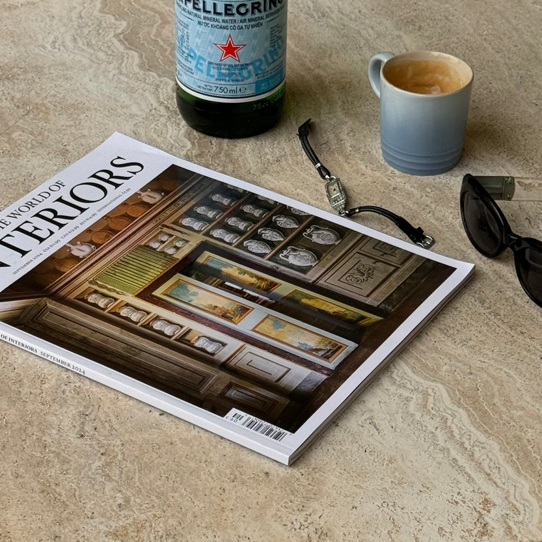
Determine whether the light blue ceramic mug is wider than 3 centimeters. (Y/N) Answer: Y
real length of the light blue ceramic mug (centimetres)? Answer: 8.2 centimeters
